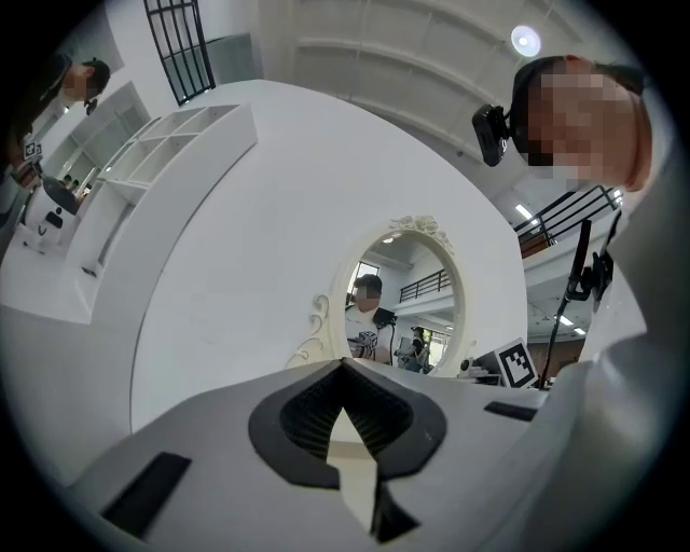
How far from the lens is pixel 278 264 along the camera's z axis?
1.785ft

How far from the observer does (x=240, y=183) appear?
25.00 inches

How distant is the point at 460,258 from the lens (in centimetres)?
60.8

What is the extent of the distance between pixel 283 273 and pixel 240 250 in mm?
194

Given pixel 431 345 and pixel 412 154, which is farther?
pixel 412 154

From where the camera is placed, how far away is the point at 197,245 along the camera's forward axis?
52.8cm

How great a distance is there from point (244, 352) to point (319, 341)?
25.7 cm

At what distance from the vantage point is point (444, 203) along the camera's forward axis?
2.461ft

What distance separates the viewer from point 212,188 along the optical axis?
0.61 meters

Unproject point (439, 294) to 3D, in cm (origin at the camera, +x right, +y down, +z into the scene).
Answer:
(38.5, 7.4, 61.3)

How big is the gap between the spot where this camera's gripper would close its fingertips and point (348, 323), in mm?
405

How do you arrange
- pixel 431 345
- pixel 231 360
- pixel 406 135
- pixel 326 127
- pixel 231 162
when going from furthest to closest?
pixel 406 135
pixel 326 127
pixel 231 162
pixel 431 345
pixel 231 360

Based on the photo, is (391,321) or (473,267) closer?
(391,321)

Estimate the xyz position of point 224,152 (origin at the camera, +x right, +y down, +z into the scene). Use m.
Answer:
(-0.592, -0.612, 0.574)

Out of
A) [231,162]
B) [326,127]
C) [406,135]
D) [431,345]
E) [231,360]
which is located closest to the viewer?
[231,360]

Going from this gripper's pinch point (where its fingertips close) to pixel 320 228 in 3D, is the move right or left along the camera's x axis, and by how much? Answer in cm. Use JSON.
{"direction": "left", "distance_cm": 10.2}

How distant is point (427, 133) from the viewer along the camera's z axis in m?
3.23

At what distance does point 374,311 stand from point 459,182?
1051 millimetres

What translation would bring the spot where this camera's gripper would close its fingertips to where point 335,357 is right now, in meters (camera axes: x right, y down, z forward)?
(-0.035, 0.175, 0.324)

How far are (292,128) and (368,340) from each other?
1280 mm

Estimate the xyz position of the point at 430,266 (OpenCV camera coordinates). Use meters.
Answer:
(0.361, -0.042, 0.644)

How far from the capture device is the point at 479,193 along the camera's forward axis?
0.89 metres

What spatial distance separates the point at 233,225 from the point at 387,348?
2.454 ft

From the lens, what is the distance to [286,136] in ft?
2.55

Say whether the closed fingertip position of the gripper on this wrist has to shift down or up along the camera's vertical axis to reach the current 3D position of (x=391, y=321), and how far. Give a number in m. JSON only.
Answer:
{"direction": "down", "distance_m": 0.105}

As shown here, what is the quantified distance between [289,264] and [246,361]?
35.4 cm

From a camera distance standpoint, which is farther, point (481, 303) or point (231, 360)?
point (481, 303)
